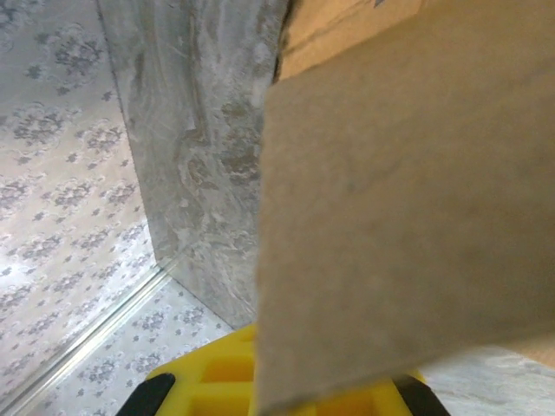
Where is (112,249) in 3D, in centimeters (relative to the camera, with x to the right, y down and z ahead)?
(-29.4, 7.2, 59.5)

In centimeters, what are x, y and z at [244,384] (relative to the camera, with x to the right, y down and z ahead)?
(-0.6, 3.3, 6.2)

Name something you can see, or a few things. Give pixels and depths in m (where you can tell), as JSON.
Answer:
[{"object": "flower-patterned wall", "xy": [61, 173], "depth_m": 0.411}, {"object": "grey marbled desk", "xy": [199, 156], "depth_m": 0.387}, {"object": "tan paper box", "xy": [408, 217]}]

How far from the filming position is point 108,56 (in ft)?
1.221

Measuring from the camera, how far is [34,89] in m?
0.327

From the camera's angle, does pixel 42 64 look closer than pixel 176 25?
No

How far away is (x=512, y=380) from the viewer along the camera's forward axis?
30.5cm

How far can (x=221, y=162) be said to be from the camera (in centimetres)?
36.8

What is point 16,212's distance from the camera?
1.280ft

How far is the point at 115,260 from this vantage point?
626 mm

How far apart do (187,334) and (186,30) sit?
639 mm

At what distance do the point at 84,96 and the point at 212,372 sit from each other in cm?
40.0

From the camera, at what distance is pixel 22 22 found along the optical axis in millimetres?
287

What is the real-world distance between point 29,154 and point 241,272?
30.7 centimetres

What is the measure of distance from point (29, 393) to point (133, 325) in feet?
0.657

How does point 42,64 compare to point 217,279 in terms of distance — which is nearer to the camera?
point 42,64

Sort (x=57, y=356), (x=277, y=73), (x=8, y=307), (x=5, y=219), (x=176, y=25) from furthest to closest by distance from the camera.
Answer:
(x=57, y=356) > (x=8, y=307) > (x=5, y=219) > (x=176, y=25) > (x=277, y=73)

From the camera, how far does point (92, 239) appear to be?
53.5cm
